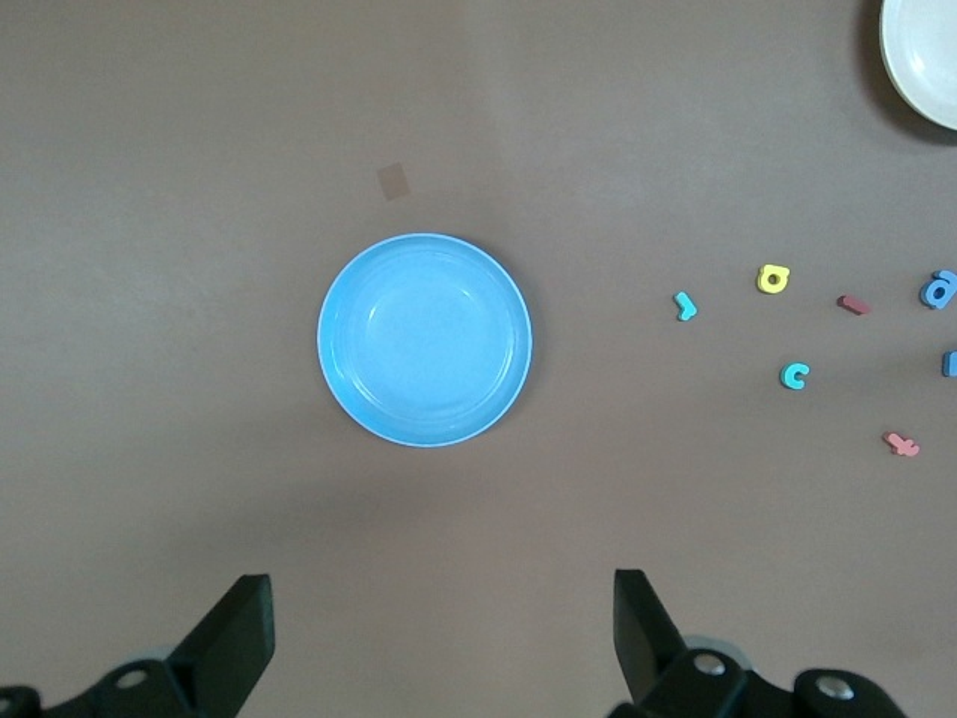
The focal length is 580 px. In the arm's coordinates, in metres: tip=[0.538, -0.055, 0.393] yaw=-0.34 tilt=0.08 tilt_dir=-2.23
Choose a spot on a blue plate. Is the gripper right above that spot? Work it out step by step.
Blue plate: pixel (426, 340)
Spot straight below the gripper: (483, 361)
Gap right in the image ≈ -0.053 m
Gap up in the image ≈ 0.021 m
Image right, in the arm's axes = (cos(yaw), sin(yaw)) = (cos(-0.34), sin(-0.34)) = (0.943, -0.333)
Image up, in the arm's axes = (-sin(yaw), cos(yaw)) = (0.333, 0.943)
Move = gap right · image right + gap up · image up = -0.053 · (0.943, -0.333) + 0.021 · (0.333, 0.943) = (-0.043, 0.037) m
Target = tip + move = (0.538, -0.055) + (-0.043, 0.037) = (0.495, -0.018) m
Distance to move = √((-0.043)² + 0.037²) = 0.057 m
Lined up (within 0.02 m)? 0.057 ≥ 0.02, so no
